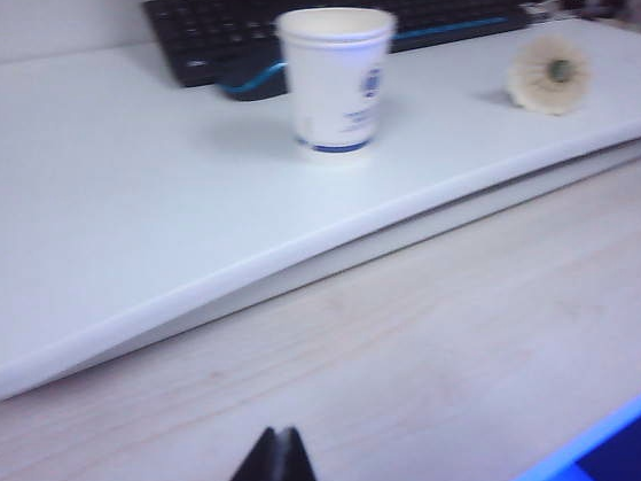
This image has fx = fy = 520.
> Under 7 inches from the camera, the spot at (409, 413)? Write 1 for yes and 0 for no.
0
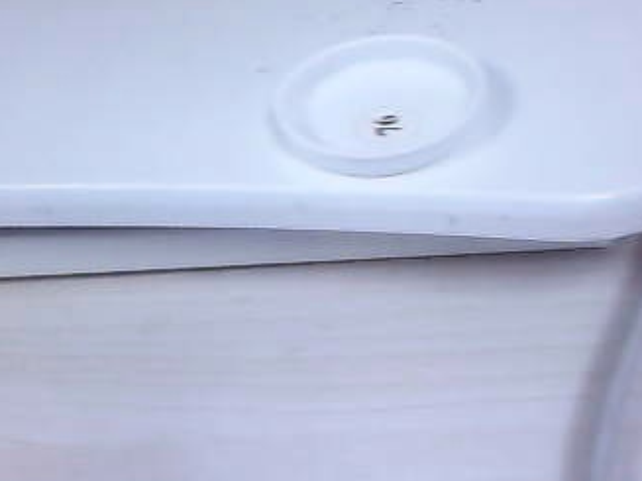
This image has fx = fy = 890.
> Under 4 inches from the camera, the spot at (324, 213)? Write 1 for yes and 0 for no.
0
